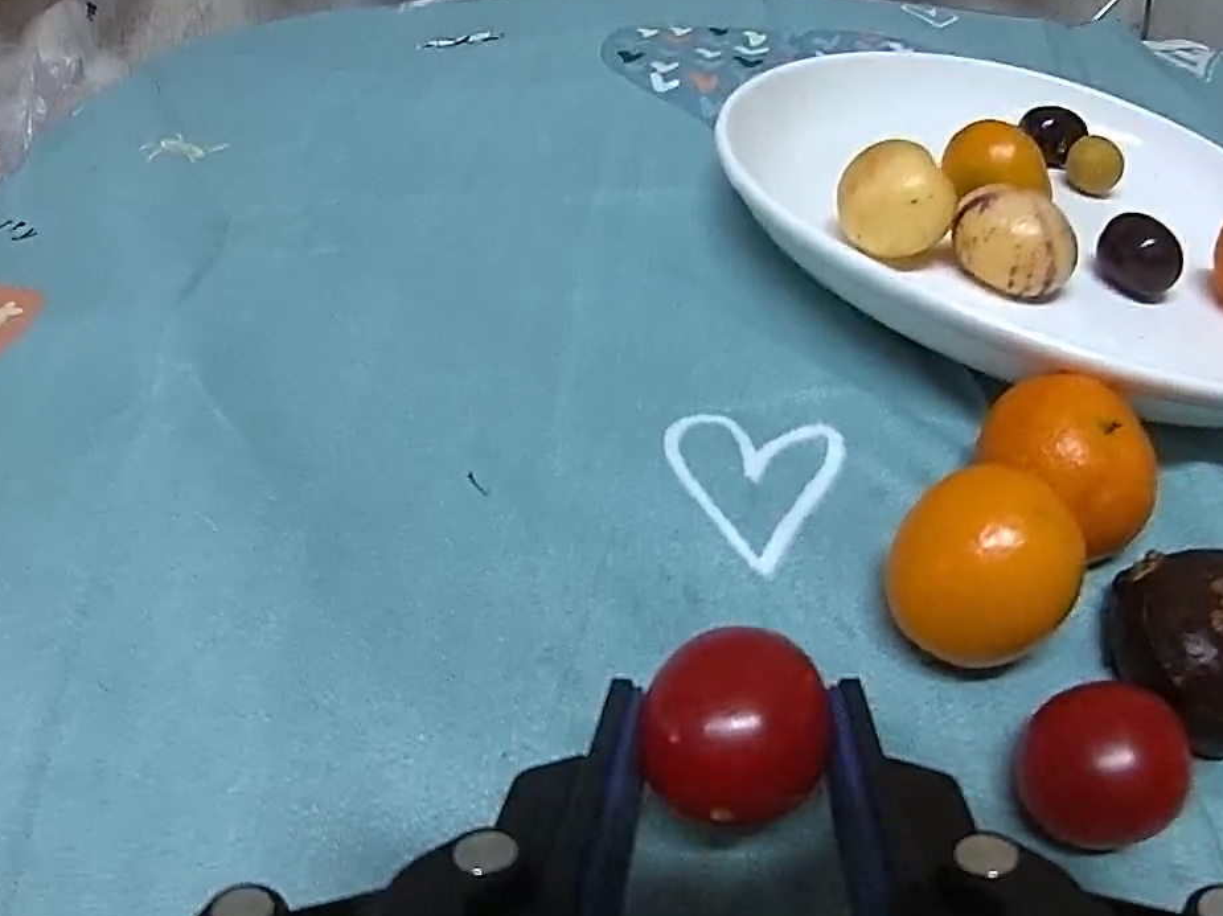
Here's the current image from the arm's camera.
Q1. After turning the image a quarter turn clockwise, would the small orange fruit at (984, 565) sit above or below the small red tomato at (734, 714)?
1: below
2: above
A1. 1: below

Q2. To shove the teal cloth at (302, 517) toward the middle of the image, which side of it do you press on, right or left?
1: right
2: left
A2. 2: left

